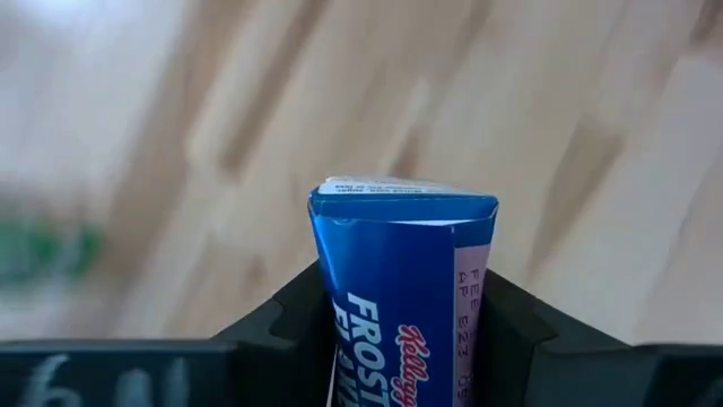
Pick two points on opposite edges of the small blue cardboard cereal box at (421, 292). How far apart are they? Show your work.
Real size ≈ 2.9 cm
Endpoints: (328, 292), (481, 292)
Size in pixels = 481 - 328 = 153 px
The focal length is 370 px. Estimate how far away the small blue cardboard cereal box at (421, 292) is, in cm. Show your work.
Distance from the camera = focal length · real size / size in pixels = 370 · 2.9 / 153 = 7.0 cm
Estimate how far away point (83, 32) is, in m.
0.25
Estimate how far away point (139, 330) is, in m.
0.23
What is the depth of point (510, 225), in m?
0.23
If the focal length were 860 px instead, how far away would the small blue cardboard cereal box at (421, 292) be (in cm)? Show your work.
Distance from the camera = focal length · real size / size in pixels = 860 · 2.9 / 153 = 16.3 cm
